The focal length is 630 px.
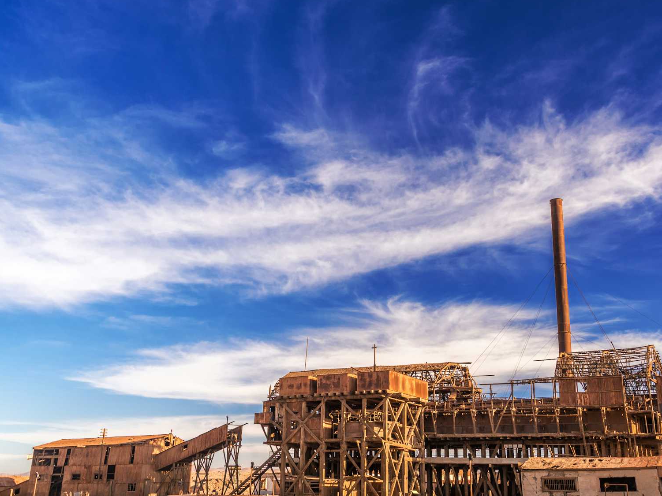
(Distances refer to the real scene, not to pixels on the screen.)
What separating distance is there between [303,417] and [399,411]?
25.0 ft

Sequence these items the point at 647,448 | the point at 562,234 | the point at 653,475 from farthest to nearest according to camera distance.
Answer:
the point at 562,234 > the point at 647,448 > the point at 653,475

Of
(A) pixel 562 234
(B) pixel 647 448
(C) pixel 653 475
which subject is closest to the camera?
(C) pixel 653 475

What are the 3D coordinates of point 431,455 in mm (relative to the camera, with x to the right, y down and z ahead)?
(9713, 20061, 60546)

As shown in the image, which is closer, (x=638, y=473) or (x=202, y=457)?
(x=638, y=473)

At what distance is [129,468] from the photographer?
64.4m

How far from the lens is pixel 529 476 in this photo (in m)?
42.6

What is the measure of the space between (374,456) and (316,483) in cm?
609

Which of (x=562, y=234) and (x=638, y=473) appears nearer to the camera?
(x=638, y=473)

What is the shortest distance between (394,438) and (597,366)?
20.4 m

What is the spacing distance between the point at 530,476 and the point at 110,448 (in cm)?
4363

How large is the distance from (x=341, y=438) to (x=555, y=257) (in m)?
35.5

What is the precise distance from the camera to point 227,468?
179 feet

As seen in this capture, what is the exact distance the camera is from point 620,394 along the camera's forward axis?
51.7m

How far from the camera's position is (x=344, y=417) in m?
48.2

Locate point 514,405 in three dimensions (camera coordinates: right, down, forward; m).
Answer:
(16.30, 14.09, 55.37)

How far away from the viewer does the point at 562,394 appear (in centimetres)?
5396

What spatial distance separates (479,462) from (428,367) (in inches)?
444

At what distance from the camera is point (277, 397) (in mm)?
52788

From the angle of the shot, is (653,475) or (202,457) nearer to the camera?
(653,475)

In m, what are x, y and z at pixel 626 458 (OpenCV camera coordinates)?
(19.50, 13.99, 40.75)

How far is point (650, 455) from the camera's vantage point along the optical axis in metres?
51.5

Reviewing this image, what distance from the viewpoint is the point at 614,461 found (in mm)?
40711
